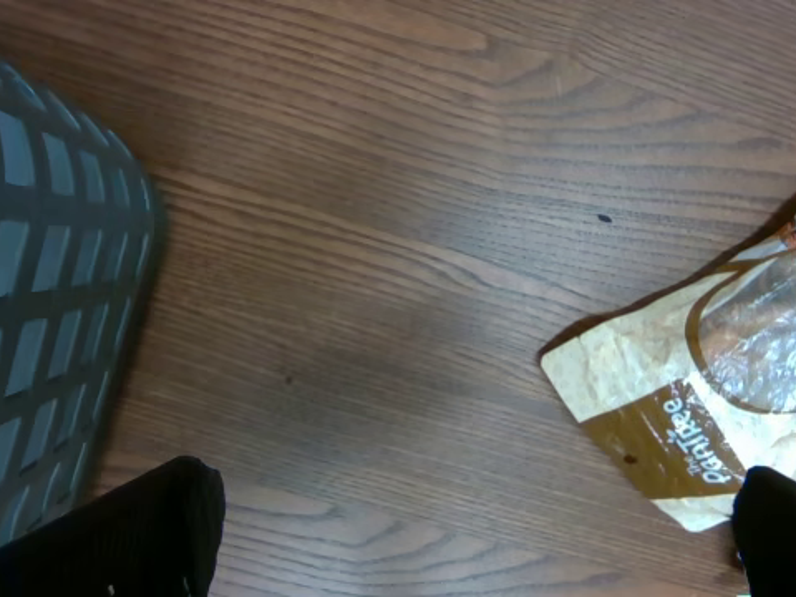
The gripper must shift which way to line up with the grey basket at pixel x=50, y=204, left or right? left
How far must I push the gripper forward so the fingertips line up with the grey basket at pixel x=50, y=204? around 10.5 centimeters
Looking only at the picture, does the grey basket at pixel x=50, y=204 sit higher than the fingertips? yes
